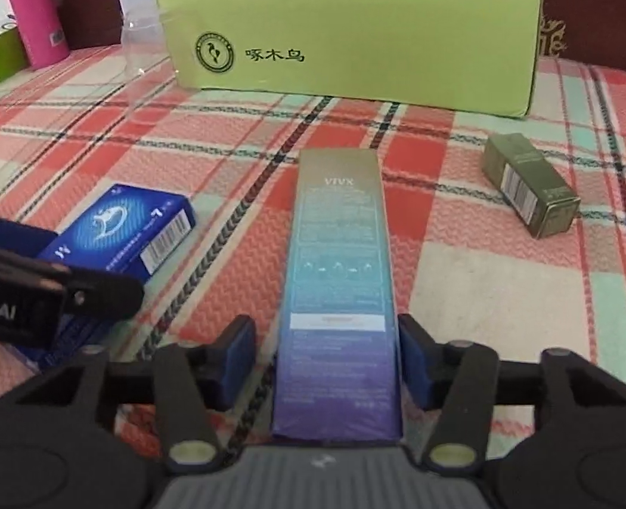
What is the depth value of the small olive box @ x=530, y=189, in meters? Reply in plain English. 0.19 m.
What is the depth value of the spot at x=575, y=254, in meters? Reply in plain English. 0.18 m.
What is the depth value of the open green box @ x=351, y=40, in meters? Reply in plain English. 0.26 m.
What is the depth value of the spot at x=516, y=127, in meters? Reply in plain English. 0.26 m.
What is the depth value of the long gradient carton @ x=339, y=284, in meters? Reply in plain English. 0.14 m.
